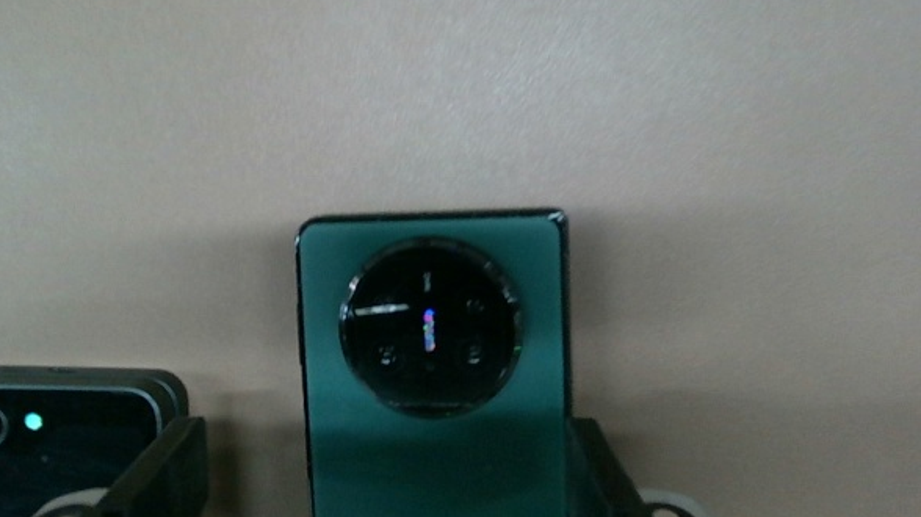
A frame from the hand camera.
Question: Work out how far the gripper fingertips are from the small black phone at (52,434).
A. 15.2 cm
B. 5.2 cm
C. 3.0 cm
D. 8.9 cm
Answer: D

Question: For the green phone at (436,447), what's the left/right correction for the gripper?
Answer: Right 1.3 cm.

